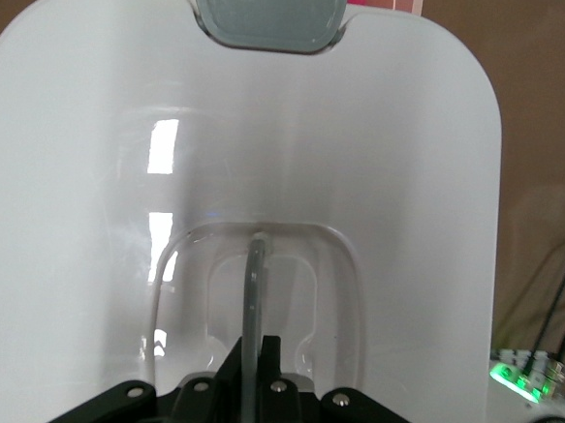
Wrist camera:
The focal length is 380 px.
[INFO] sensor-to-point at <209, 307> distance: 18 cm
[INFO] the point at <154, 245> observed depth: 17 cm
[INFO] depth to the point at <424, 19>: 17 cm
